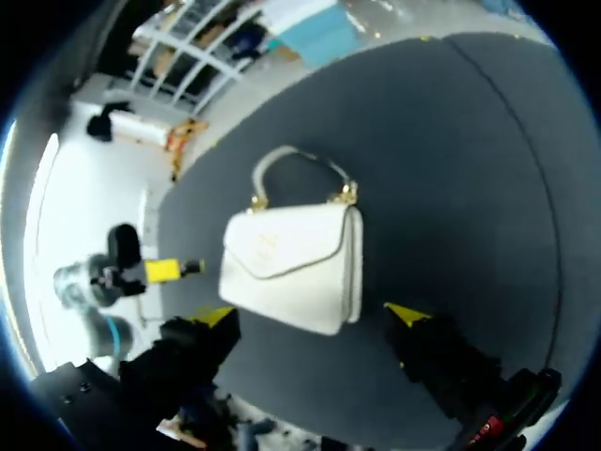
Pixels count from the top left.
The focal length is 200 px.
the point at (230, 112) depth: 2046 millimeters
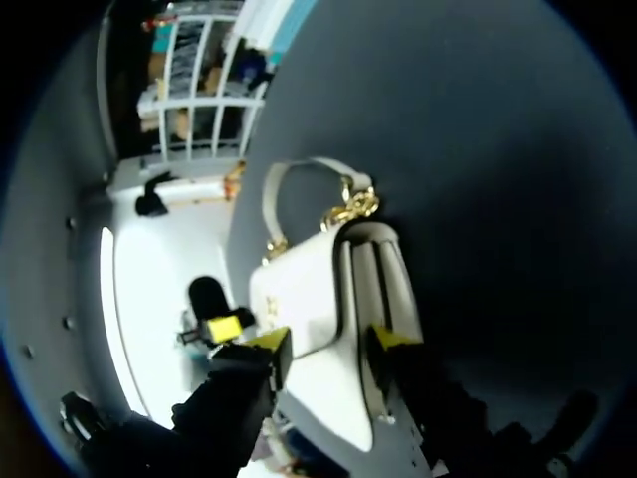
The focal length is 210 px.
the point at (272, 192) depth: 270 millimeters
